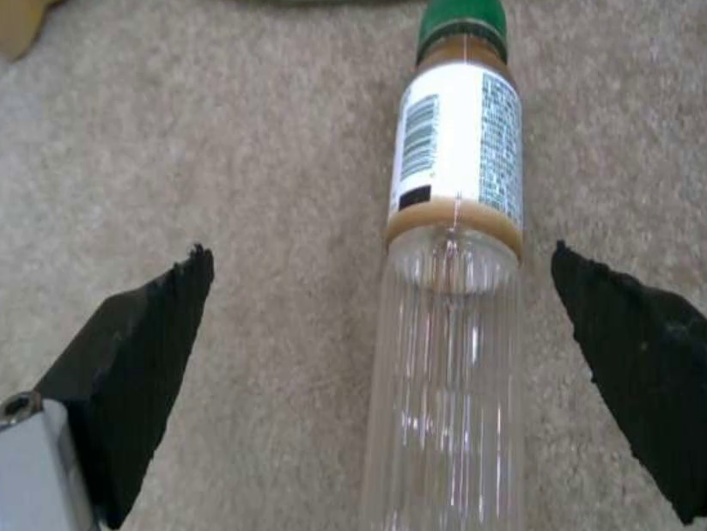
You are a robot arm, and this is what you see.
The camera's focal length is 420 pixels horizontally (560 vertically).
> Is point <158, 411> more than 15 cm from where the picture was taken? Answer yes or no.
no
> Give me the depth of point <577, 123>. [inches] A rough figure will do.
8 in or so.
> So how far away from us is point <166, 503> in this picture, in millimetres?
It's 162 mm away.
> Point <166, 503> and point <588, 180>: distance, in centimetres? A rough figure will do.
21 cm or so.
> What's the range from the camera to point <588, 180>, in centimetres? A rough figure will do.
About 20 cm from the camera.
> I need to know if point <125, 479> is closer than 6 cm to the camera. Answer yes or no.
no
